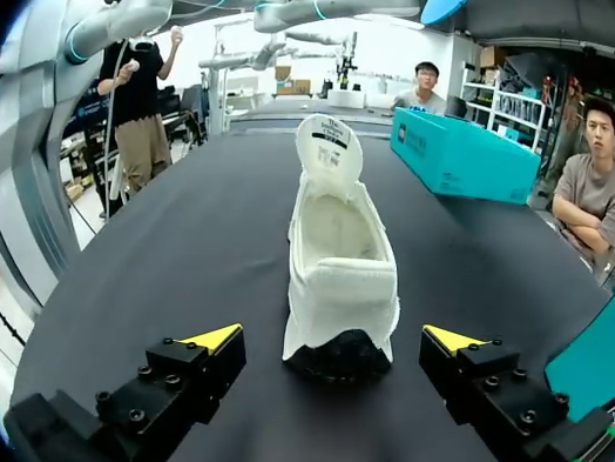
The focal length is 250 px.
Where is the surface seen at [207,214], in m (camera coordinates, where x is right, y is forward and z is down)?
(-0.166, 0.384, -0.028)

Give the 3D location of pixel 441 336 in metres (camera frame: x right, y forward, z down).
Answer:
(0.056, 0.086, 0.044)

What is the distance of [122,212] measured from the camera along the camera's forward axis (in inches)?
15.87

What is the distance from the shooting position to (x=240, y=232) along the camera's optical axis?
1.121 feet

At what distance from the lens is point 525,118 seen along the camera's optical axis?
2.086 m

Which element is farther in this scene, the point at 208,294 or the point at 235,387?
the point at 208,294

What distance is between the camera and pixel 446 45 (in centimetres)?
322.8

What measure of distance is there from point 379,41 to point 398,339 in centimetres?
494.9

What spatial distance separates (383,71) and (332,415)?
483.6 centimetres

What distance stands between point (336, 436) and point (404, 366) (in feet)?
0.280

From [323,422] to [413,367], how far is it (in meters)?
0.091

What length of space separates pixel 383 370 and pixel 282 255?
17.8 centimetres

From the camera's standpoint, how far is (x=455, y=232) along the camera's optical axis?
346 millimetres

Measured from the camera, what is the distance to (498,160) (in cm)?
39.8

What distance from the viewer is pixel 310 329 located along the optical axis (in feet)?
0.475

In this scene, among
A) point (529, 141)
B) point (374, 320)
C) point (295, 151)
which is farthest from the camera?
point (529, 141)

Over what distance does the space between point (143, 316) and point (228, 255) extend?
0.132m

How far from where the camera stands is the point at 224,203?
1.348 feet

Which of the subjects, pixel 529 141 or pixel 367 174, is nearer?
pixel 367 174

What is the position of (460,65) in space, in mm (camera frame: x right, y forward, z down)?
(2912, 3382, -3377)

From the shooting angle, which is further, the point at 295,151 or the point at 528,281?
the point at 295,151

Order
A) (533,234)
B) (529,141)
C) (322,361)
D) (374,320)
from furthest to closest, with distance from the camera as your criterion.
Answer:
(529,141), (533,234), (322,361), (374,320)

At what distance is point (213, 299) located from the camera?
0.243 m
